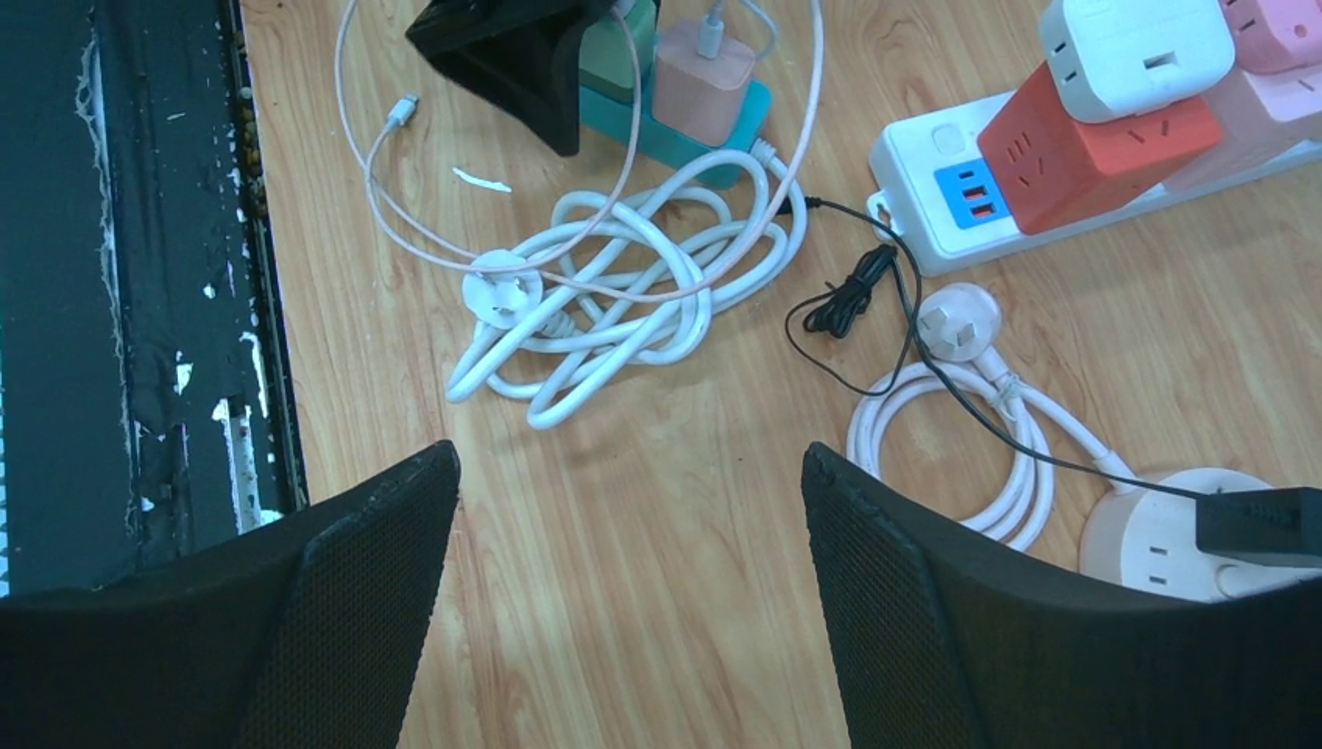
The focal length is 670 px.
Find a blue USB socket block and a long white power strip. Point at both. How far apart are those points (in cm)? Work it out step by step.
Blue USB socket block: pixel (965, 180), depth ≈ 33.4 cm
Long white power strip: pixel (929, 141), depth ≈ 33.9 cm
Gap across the image ≈ 2.7 cm
Depth gap = 33.9 - 33.4 = 0.5 cm
Straight-line distance = √(gap across the image² + depth gap²) = √(2.7² + 0.5²) = 2.7 cm
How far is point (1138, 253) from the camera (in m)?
0.36
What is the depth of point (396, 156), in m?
0.36
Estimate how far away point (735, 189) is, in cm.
36.1
